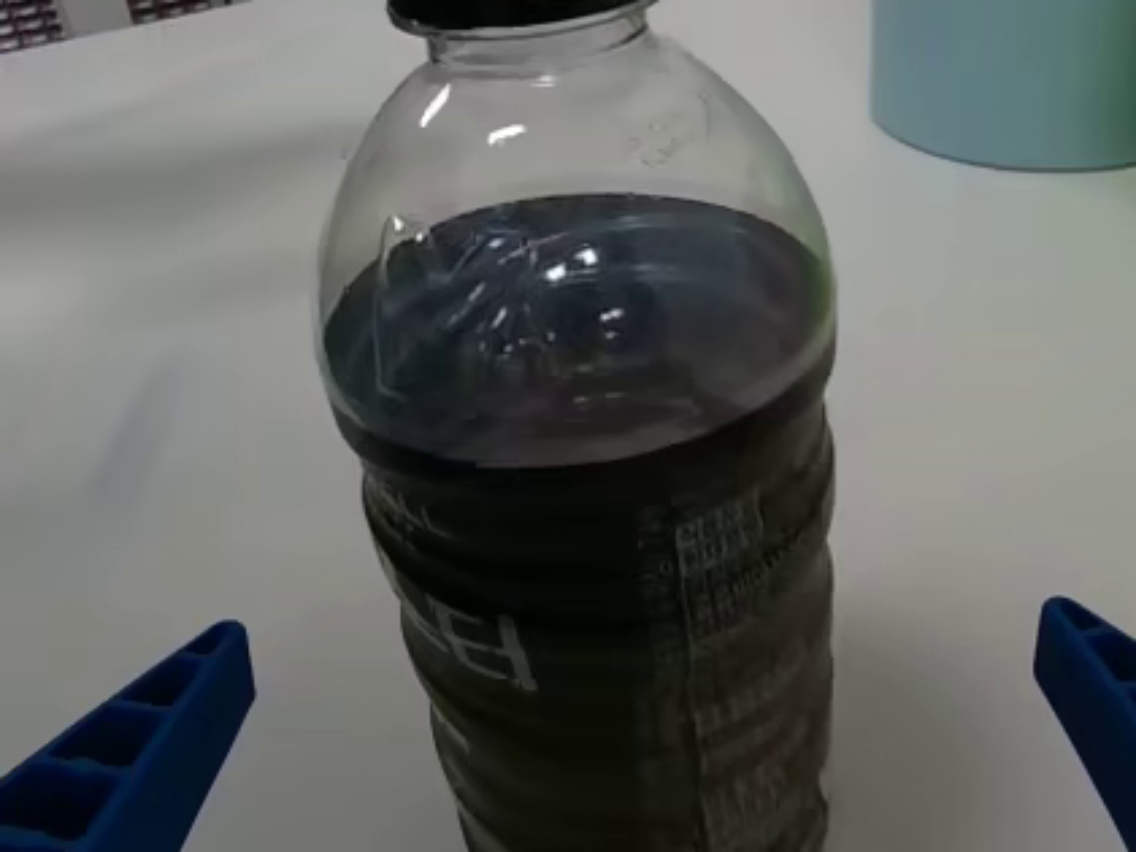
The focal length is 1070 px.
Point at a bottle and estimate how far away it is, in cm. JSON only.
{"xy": [580, 347], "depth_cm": 11.5}
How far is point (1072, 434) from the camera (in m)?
0.296
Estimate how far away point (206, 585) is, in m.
0.273
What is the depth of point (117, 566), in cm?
28.1
